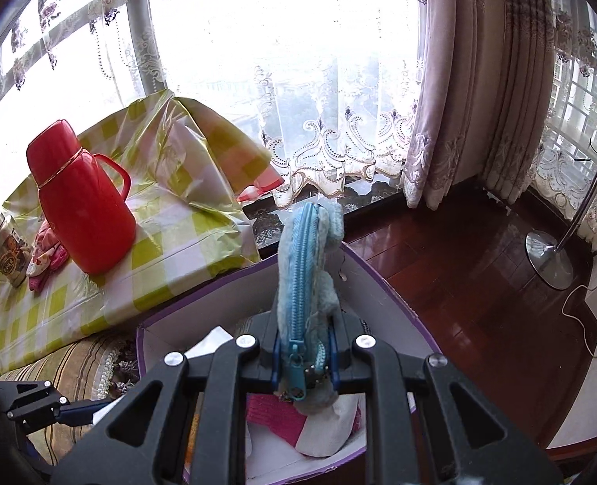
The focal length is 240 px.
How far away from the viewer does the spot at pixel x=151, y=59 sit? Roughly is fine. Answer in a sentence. The distance between the lens and the spot at pixel x=151, y=59 is 19 inches.
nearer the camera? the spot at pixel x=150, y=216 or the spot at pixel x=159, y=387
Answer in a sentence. Comparing the spot at pixel x=150, y=216 and the spot at pixel x=159, y=387, the smaller distance from the camera belongs to the spot at pixel x=159, y=387.
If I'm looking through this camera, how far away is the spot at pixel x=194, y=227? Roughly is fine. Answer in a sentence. The depth of the spot at pixel x=194, y=227 is 13 inches.
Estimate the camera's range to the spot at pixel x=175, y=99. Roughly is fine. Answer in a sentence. From the viewpoint of this photo, the spot at pixel x=175, y=99 is 13 inches away.
